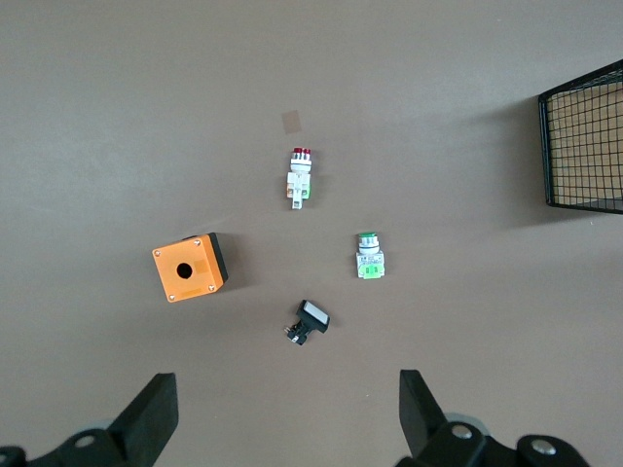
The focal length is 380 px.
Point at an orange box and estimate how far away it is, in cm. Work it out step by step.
Pixel: (191, 265)
Edge pixels: (161, 277), (222, 258)
Span in the image = sqrt((222 - 161)**2 + (277 - 258)**2) = 64 px
Real span ~ 8.6 cm
Depth = focal length * real span / span in the image = 380 * 8.6 / 64 = 51.1 cm
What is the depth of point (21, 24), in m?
0.524
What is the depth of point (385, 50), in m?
0.514
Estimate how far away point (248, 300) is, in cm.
57.5
